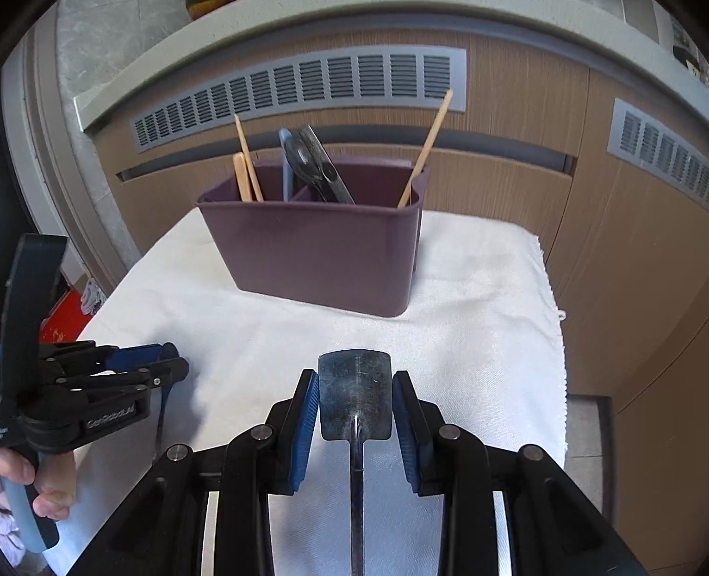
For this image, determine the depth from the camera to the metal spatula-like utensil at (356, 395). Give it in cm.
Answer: 11.5 centimeters
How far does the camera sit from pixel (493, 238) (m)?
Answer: 0.307 meters
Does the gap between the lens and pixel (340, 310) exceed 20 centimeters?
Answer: yes
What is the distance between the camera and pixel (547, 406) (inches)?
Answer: 6.3 inches
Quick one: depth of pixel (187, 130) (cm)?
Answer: 36.7 centimeters
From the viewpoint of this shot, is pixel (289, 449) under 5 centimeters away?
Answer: no
